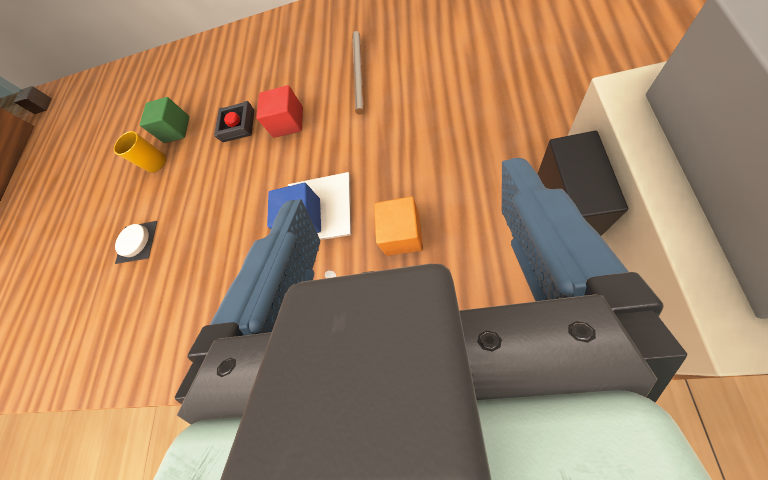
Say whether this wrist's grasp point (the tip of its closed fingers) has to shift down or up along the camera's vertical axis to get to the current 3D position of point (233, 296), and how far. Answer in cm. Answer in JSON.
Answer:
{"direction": "down", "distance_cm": 3.7}

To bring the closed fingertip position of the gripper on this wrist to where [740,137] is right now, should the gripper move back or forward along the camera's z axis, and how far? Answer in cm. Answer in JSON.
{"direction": "forward", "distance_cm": 2.5}

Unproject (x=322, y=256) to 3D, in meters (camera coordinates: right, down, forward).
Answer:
(-0.085, 0.023, 0.438)

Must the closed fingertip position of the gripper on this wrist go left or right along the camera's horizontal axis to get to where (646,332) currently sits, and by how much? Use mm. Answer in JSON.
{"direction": "right", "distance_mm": 49}

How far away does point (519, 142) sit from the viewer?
0.427 meters

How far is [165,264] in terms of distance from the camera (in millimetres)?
501

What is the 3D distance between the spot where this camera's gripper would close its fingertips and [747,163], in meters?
0.201

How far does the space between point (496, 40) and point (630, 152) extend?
35.5cm

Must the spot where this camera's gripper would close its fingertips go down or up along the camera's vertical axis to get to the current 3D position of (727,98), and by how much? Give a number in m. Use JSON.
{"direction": "up", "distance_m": 0.066}

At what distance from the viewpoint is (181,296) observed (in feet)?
1.546

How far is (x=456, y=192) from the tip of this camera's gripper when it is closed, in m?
0.284

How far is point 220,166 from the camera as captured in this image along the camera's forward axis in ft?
1.802

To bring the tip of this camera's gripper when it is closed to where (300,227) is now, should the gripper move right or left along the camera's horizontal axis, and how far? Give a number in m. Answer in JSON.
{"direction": "left", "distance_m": 0.048}

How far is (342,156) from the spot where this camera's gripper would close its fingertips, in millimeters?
360

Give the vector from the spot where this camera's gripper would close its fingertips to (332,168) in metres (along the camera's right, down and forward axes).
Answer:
(-0.088, -0.092, 0.331)

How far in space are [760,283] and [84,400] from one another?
722 mm

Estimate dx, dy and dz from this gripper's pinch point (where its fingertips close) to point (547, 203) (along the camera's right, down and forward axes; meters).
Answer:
(0.048, 0.005, -0.048)

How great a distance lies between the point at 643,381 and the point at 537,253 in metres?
0.058

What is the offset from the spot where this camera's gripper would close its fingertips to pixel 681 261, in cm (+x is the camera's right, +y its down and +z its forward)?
(18.9, 3.2, 5.4)

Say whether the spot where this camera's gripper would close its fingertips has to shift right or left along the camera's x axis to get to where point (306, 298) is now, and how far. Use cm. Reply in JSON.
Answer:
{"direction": "left", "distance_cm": 2.3}
